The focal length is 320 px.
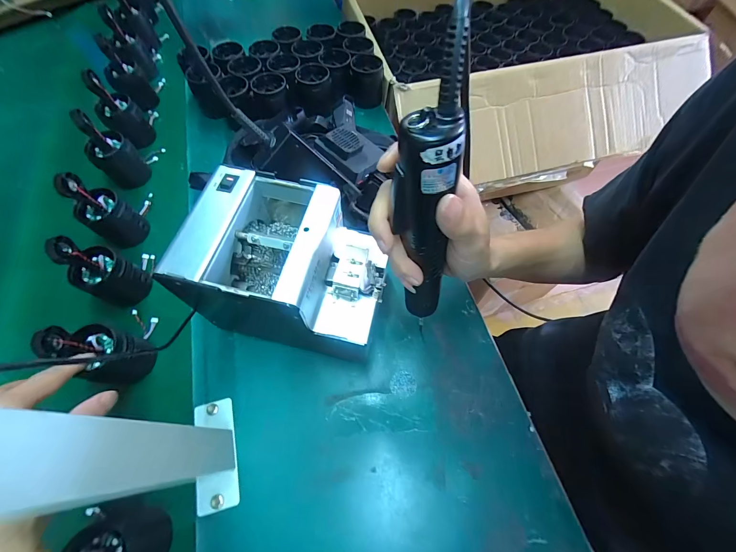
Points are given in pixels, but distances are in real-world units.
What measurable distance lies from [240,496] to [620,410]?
1.152 ft

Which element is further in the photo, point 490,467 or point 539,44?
point 539,44

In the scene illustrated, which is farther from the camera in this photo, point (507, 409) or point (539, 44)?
point (539, 44)

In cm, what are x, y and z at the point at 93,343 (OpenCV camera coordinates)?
(-28.0, 6.9, 32.5)

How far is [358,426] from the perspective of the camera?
0.34 m

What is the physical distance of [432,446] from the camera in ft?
1.09

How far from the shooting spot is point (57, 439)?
14.7cm

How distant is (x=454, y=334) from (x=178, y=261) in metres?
0.30

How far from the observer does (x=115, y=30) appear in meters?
0.56

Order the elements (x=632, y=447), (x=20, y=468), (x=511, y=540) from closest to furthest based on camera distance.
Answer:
(x=20, y=468) → (x=632, y=447) → (x=511, y=540)

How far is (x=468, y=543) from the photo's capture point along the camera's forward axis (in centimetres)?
29.7

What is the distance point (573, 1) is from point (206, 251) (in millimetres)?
1062

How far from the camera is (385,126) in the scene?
57.4 centimetres

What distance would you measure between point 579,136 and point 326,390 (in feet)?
2.20

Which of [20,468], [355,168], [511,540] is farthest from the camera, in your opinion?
[355,168]

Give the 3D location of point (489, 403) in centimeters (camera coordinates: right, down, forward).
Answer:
(13.2, 13.9, 34.9)

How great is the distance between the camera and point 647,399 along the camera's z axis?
9.25 inches

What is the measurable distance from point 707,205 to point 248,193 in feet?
1.14

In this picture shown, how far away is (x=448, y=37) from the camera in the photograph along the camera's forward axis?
0.69 metres

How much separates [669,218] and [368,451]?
1.063 ft

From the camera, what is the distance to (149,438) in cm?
20.1

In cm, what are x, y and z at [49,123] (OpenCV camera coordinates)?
(-76.7, -36.8, 76.7)

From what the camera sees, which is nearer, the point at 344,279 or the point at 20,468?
the point at 20,468
